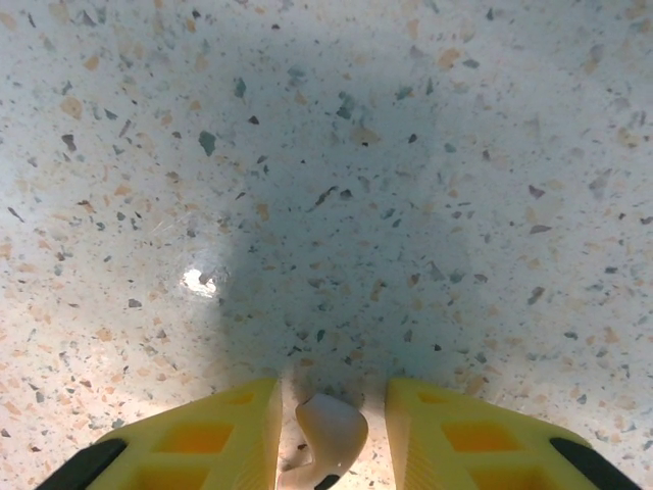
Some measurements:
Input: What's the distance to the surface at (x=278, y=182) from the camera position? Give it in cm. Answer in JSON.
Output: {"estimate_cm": 7.8}
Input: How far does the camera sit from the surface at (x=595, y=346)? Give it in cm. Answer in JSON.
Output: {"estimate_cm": 8.5}
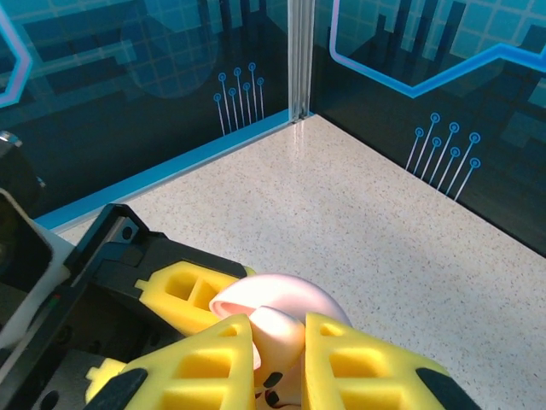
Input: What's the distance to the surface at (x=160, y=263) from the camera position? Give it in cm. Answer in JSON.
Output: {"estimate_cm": 12.5}
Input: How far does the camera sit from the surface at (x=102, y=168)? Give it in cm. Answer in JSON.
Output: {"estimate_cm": 64.6}
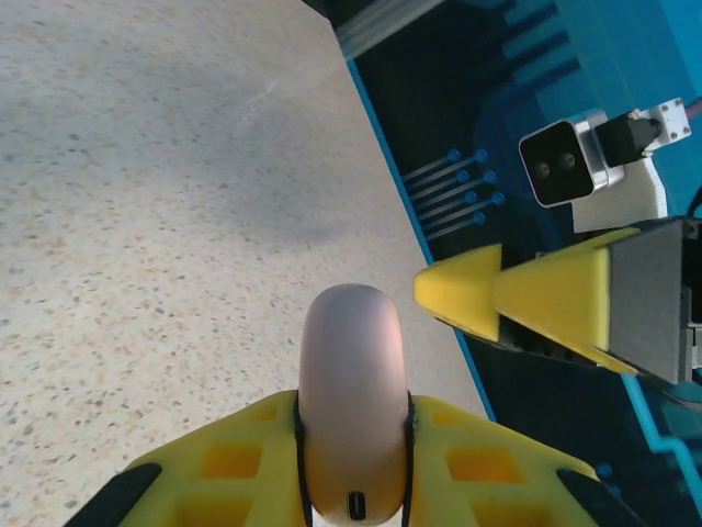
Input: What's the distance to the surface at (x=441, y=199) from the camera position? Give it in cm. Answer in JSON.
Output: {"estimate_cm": 71.5}
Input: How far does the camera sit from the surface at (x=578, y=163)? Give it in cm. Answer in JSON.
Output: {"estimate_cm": 21.4}
